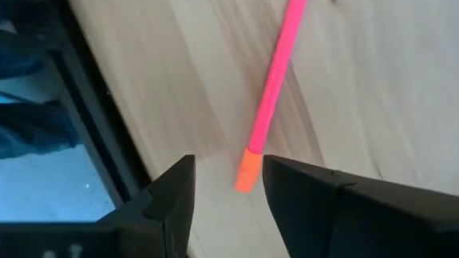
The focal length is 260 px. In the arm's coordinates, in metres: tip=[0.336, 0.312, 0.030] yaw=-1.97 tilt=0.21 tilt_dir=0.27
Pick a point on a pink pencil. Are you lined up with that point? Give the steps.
Pink pencil: at (252, 157)
Where the gripper would land: (239, 140)
Offset right in the image ≈ 0.008 m
Offset up in the image ≈ -0.009 m
Image right, in the arm's axes = (cos(yaw), sin(yaw)) = (cos(-1.97), sin(-1.97)) = (-0.389, -0.921)
Image up, in the arm's axes = (-sin(yaw), cos(yaw)) = (0.921, -0.389)
Move = offset right × image right + offset up × image up = 0.008 × (-0.389, -0.921) + (-0.009) × (0.921, -0.389) = (-0.011, -0.004) m
Goal = tip + move = (0.336, 0.312) + (-0.011, -0.004) = (0.325, 0.308) m
Distance to move = √((-0.011)² + (-0.004)²) = 0.012 m
Lined up (within 0.02 m)? 0.012 < 0.02, so yes
